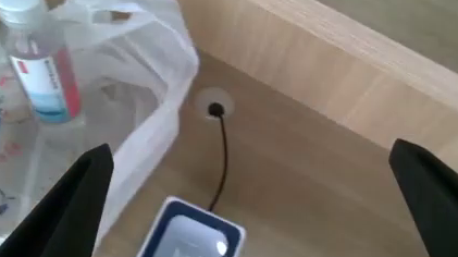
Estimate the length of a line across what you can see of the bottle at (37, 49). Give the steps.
Physical size ≈ 5.3 cm
Edge pixels: (11, 63), (63, 37)
Apparent size = √((63 - 11)² + (63 - 37)²) = 58 px
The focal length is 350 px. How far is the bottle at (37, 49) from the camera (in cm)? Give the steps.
Depth = focal length · physical size / apparent size = 350 · 5.3 / 58 = 32.0 cm
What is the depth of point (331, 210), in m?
0.444
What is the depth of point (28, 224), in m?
0.081
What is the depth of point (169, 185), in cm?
43.7
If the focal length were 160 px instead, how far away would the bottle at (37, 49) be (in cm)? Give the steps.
Depth = focal length · physical size / apparent size = 160 · 5.3 / 58 = 14.6 cm
